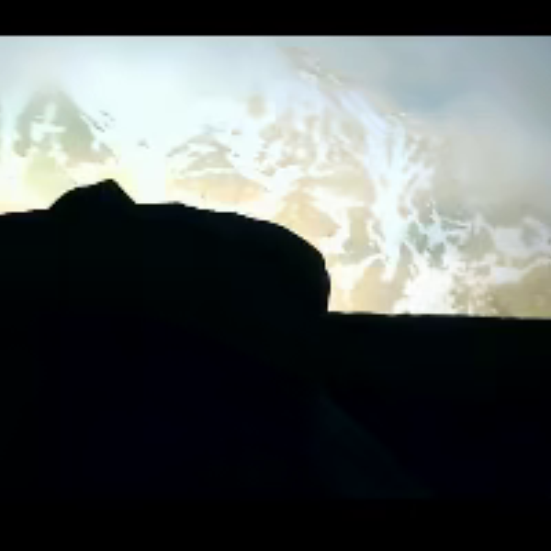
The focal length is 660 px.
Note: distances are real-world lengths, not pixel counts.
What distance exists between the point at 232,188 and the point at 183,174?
34 millimetres

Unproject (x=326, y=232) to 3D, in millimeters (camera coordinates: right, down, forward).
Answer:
(34, -29, 445)

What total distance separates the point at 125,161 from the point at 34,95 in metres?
0.07

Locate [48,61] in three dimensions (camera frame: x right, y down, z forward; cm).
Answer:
(-15.0, -14.1, 43.3)

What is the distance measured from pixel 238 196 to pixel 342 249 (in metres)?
0.08

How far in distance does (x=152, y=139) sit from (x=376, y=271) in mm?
173

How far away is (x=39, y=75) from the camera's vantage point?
16.90 inches

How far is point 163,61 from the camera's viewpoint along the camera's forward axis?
1.480 ft

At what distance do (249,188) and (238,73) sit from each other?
0.282 feet

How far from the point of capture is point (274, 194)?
44.4 centimetres

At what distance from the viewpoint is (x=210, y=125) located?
0.45 m

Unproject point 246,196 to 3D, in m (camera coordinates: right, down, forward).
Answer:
(-0.019, -0.052, 0.439)

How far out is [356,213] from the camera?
1.487 ft

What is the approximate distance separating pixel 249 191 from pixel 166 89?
9.0cm

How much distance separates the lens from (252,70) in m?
0.46

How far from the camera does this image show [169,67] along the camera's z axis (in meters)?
0.45

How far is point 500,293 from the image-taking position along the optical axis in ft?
1.51

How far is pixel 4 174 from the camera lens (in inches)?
16.03
